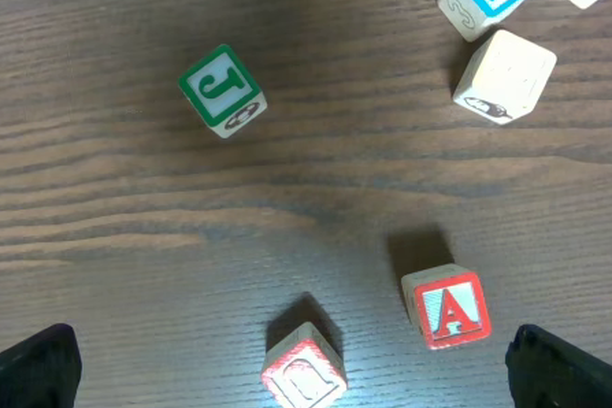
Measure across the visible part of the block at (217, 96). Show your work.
Actual size ~ 3.0 cm
Edge pixels: (197, 112), (249, 73)
Size in pixels = sqrt((249 - 197)**2 + (112 - 73)**2) = 65 px
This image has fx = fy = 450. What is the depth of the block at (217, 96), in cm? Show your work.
Distance from the camera = focal length * actual size / size in pixels = 450 * 3.0 / 65 = 20.8 cm
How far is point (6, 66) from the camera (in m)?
0.243
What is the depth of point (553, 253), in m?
0.227
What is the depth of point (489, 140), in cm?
23.0
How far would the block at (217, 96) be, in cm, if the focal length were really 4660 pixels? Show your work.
Distance from the camera = focal length * actual size / size in pixels = 4660 * 3.0 / 65 = 215.1 cm
